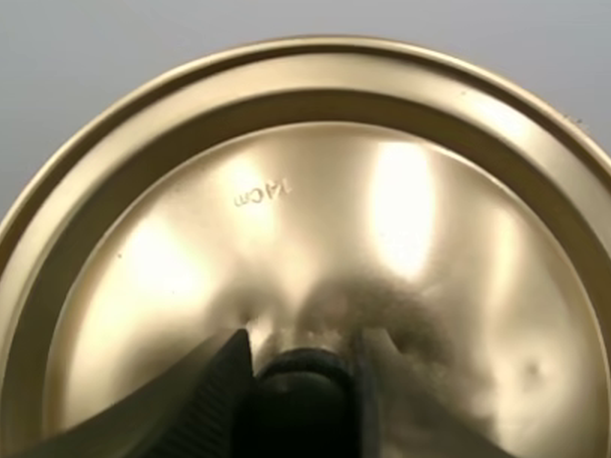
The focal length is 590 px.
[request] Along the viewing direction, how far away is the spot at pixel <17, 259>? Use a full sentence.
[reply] The spot at pixel <17, 259> lies at roughly 15.3 centimetres from the camera.
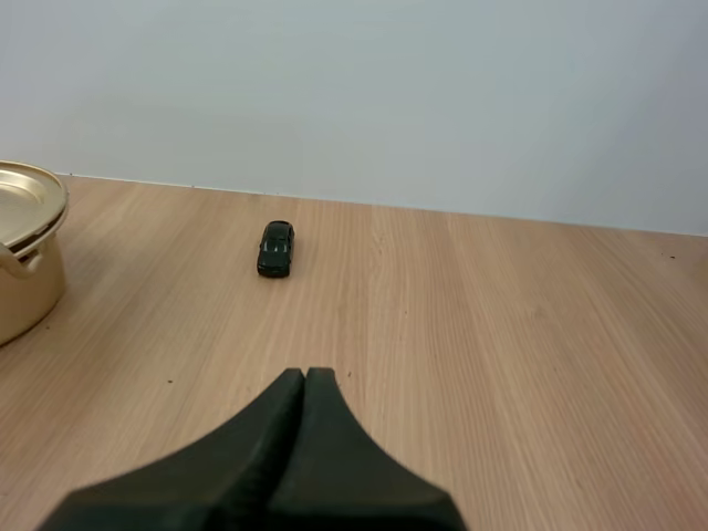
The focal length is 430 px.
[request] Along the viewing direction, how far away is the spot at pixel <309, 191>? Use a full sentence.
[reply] The spot at pixel <309, 191> lies at roughly 48.1 centimetres from the camera.
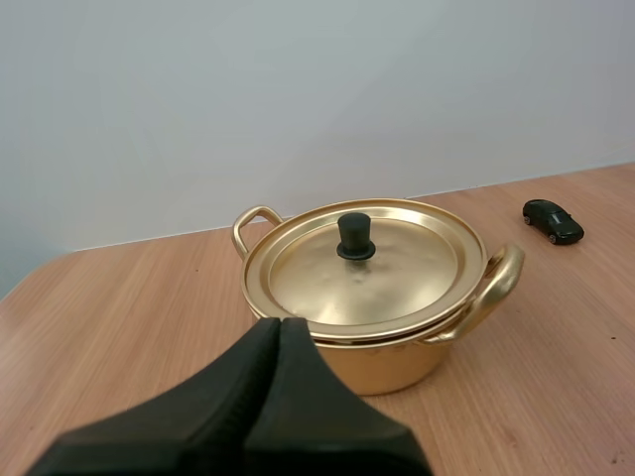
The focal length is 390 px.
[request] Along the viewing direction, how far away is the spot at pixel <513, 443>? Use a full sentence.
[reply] The spot at pixel <513, 443> lies at roughly 21.8 centimetres from the camera.
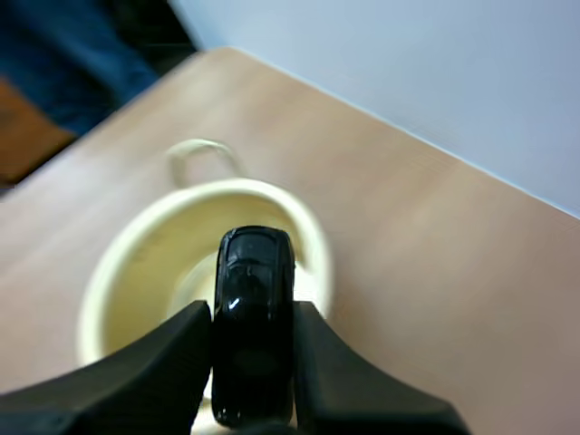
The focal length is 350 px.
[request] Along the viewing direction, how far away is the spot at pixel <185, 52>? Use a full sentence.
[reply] The spot at pixel <185, 52> lies at roughly 166.7 centimetres from the camera.
